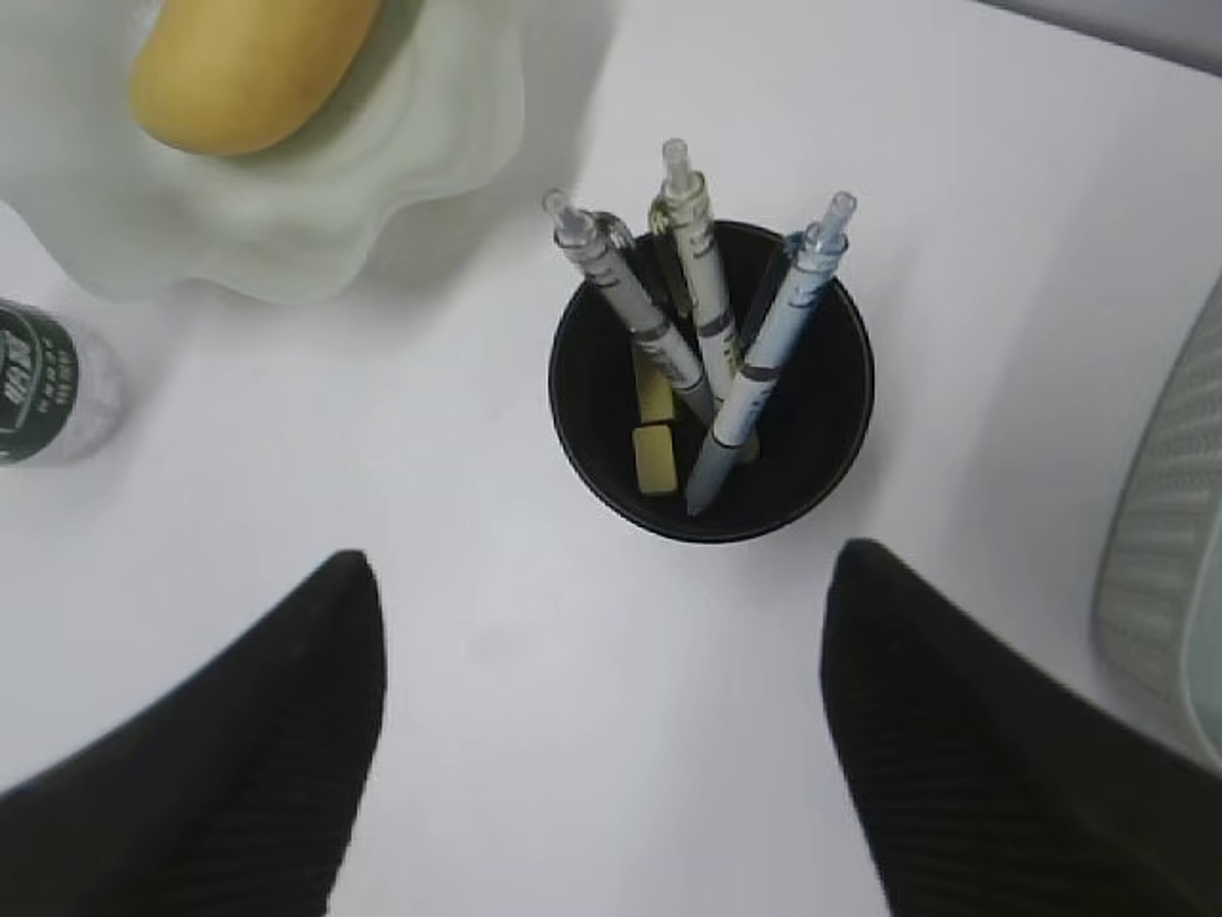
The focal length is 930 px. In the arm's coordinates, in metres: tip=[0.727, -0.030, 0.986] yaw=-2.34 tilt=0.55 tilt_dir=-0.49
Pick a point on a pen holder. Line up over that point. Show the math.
Pen holder: pixel (816, 415)
Going straight down, the gripper lands at: (693, 553)
Offset right in the picture ~ 0.040 m
Offset up in the picture ~ 0.042 m
Picture right, in the arm's axes = (cos(yaw), sin(yaw)) = (cos(-2.34), sin(-2.34)) = (-0.696, -0.718)
Picture up, in the arm's axes = (-sin(yaw), cos(yaw)) = (0.718, -0.696)
Move = offset right * picture right + offset up * picture up = 0.040 * (-0.696, -0.718) + 0.042 * (0.718, -0.696) = (0.002, -0.058) m
New position = tip + move = (0.727, -0.030) + (0.002, -0.058) = (0.729, -0.088) m
Distance to move = sqrt(0.002**2 + (-0.058)**2) = 0.058 m
Already lined up (within 0.02 m)? 0.058 >= 0.02, so no
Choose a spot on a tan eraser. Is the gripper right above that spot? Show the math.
Tan eraser: pixel (652, 440)
Going straight down, the gripper lands at: (693, 553)
Offset right in the picture ~ -0.011 m
Offset up in the picture ~ 0.038 m
Picture right, in the arm's axes = (cos(yaw), sin(yaw)) = (cos(-2.34), sin(-2.34)) = (-0.696, -0.718)
Picture up, in the arm's axes = (-sin(yaw), cos(yaw)) = (0.718, -0.696)
Move = offset right * picture right + offset up * picture up = -0.011 * (-0.696, -0.718) + 0.038 * (0.718, -0.696) = (0.035, -0.019) m
New position = tip + move = (0.727, -0.030) + (0.035, -0.019) = (0.762, -0.049) m
Distance to move = sqrt(0.035**2 + (-0.019)**2) = 0.040 m
Lined up (within 0.02 m)? 0.040 >= 0.02, so no
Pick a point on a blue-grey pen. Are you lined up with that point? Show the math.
Blue-grey pen: pixel (825, 243)
Going straight down, the gripper lands at: (693, 553)
Offset right in the picture ~ 0.038 m
Offset up in the picture ~ 0.076 m
Picture right, in the arm's axes = (cos(yaw), sin(yaw)) = (cos(-2.34), sin(-2.34)) = (-0.696, -0.718)
Picture up, in the arm's axes = (-sin(yaw), cos(yaw)) = (0.718, -0.696)
Move = offset right * picture right + offset up * picture up = 0.038 * (-0.696, -0.718) + 0.076 * (0.718, -0.696) = (0.028, -0.080) m
New position = tip + move = (0.727, -0.030) + (0.028, -0.080) = (0.755, -0.110) m
Distance to move = sqrt(0.028**2 + (-0.080)**2) = 0.085 m
Lined up (within 0.02 m)? 0.085 >= 0.02, so no
